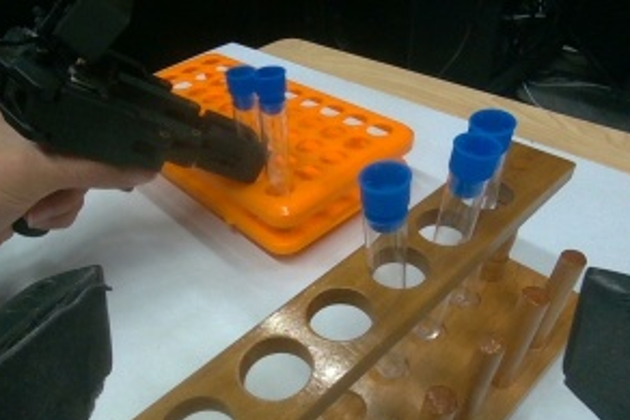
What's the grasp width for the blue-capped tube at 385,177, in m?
0.014 m

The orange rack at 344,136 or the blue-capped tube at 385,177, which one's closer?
the blue-capped tube

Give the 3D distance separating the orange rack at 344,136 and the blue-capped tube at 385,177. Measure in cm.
17.5 cm

